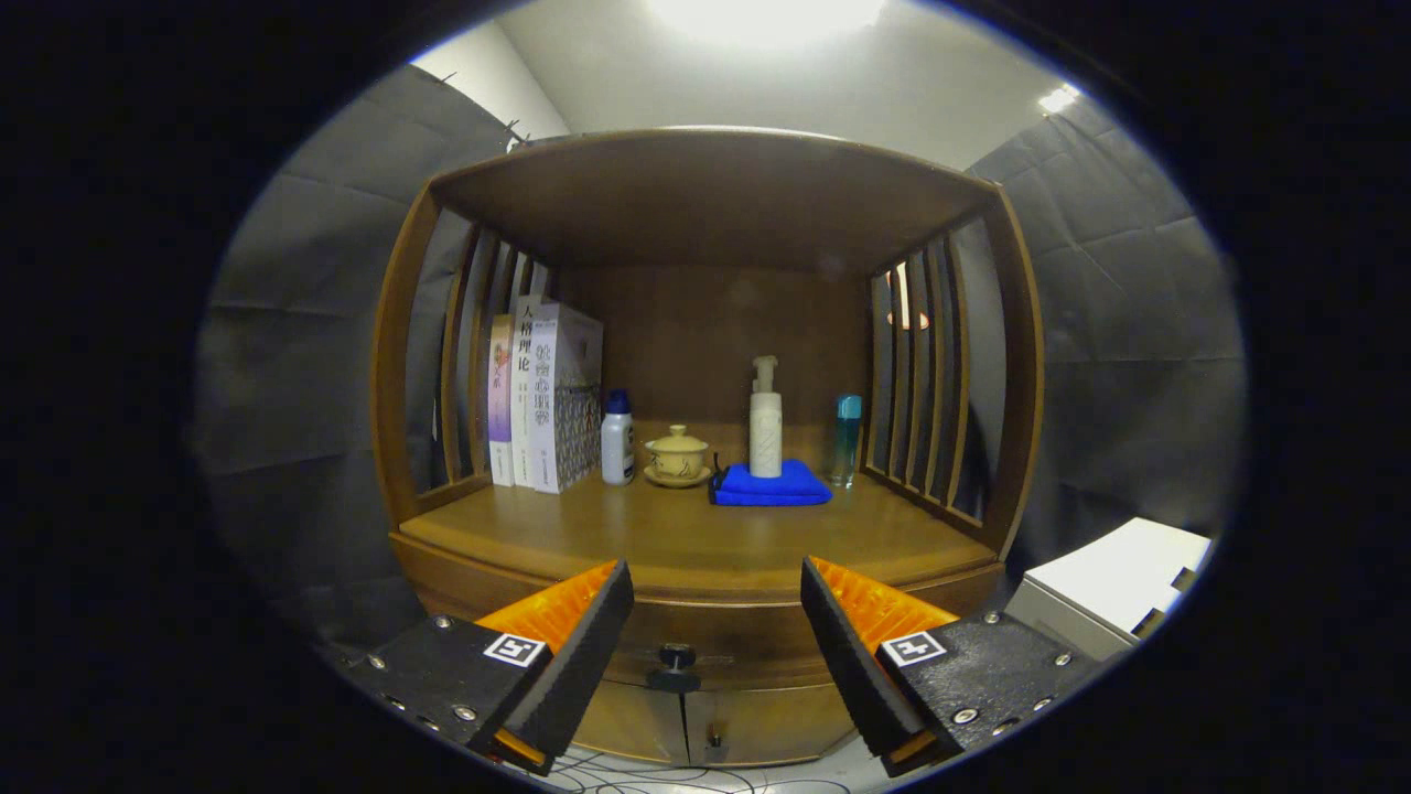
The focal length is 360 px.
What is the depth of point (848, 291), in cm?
54.1
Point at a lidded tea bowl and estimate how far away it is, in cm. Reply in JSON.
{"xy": [677, 455], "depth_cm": 43.3}
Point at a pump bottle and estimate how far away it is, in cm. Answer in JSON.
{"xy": [765, 419], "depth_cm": 47.2}
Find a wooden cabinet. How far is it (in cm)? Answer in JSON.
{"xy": [707, 208], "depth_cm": 33.4}
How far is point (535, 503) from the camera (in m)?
0.353
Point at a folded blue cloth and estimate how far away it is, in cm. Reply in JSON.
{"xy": [769, 484], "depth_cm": 41.0}
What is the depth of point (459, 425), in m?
0.336
